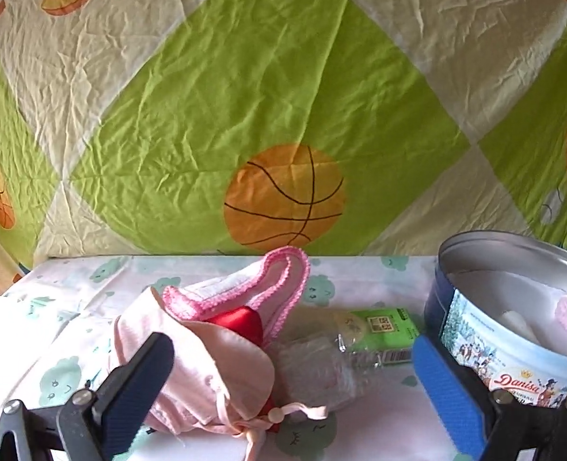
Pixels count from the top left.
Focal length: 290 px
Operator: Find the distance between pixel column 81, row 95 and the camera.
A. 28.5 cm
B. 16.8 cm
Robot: A.
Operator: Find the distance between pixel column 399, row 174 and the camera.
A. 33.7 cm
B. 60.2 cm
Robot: A.
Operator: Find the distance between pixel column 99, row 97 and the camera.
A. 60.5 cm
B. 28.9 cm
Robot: B.
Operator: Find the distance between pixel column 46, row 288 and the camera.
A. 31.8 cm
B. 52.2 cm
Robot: A.
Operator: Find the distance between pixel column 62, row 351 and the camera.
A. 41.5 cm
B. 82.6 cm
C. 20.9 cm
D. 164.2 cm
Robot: C.
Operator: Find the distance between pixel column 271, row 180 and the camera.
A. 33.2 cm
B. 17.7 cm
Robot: A.
